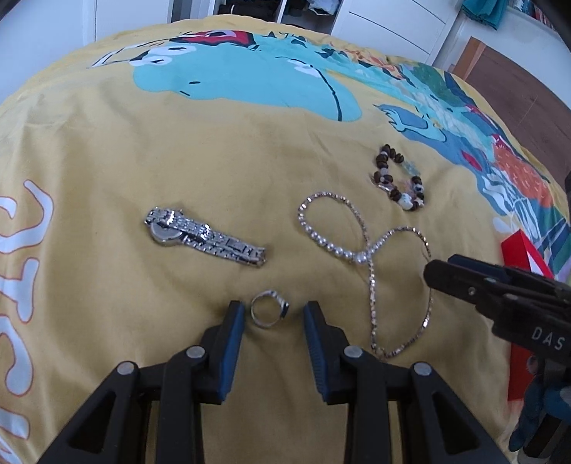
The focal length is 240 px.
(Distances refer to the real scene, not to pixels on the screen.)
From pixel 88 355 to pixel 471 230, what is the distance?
0.330m

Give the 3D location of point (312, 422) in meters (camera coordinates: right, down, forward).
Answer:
(0.014, 0.088, 0.083)

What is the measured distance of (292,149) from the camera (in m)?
0.178

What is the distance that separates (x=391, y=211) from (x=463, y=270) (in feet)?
0.254

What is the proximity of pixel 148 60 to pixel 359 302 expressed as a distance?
418 millimetres

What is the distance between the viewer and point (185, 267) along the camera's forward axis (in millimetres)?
111

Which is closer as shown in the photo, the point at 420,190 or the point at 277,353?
the point at 277,353

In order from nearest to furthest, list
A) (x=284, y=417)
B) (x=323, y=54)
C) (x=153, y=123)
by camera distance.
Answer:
(x=284, y=417)
(x=153, y=123)
(x=323, y=54)

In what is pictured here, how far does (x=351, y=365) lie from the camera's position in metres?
0.069

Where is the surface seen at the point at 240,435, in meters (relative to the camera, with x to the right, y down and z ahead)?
(-0.018, 0.088, 0.073)

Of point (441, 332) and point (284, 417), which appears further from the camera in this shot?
point (441, 332)

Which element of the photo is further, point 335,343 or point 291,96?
point 291,96

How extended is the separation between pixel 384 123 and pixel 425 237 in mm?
176

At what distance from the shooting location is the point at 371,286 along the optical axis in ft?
0.429

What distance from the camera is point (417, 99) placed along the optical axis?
44.9 cm

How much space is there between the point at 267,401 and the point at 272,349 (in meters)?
0.026

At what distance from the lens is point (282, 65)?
0.320 metres

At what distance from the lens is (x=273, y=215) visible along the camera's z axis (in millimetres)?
141

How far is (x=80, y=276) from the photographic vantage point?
0.087 meters

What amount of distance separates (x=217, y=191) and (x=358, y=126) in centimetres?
18.5

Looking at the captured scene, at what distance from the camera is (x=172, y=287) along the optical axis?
10.3cm

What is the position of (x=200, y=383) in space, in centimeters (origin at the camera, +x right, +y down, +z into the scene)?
(-2.7, 4.8, 6.0)

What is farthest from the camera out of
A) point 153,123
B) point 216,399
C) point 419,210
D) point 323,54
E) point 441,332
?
point 323,54
